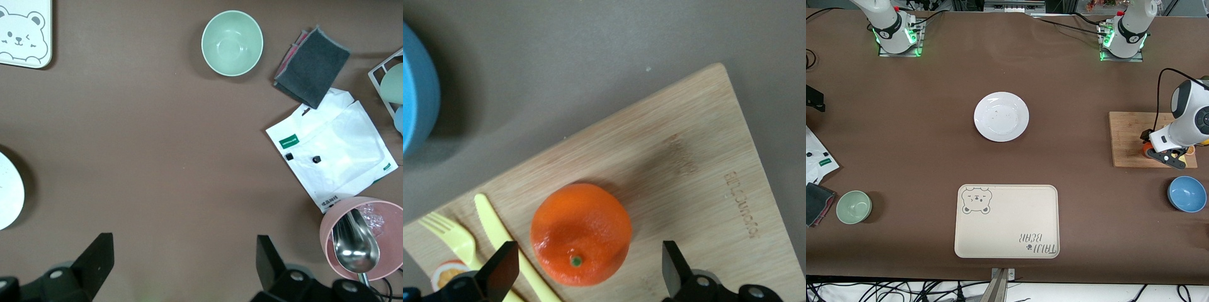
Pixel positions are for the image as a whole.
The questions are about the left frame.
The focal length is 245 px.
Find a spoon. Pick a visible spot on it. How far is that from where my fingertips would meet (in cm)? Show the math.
Where the fingertips would meet: pixel (187, 240), depth ~ 16.4 cm
Spoon: pixel (359, 246), depth ~ 54.5 cm
Forward = object depth - fingertip depth = 54.5 - 16.4 = 38.1 cm
Right of the fingertips ~ 36.3 cm
Down from the fingertips ~ 15.4 cm
Straight-line distance = sqrt(forward**2 + right**2 + down**2) = sqrt(38.1**2 + 36.3**2 + 15.4**2) = 54.8 cm
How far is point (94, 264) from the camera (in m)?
0.123
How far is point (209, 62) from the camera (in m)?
0.498
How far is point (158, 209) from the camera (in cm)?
59.5
